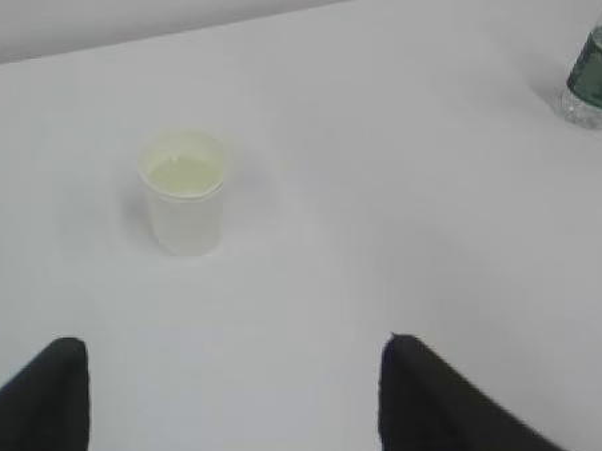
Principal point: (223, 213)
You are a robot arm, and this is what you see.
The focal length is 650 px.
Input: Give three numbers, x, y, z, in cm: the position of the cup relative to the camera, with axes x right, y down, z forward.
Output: (-3.1, -3.7, 50.6)
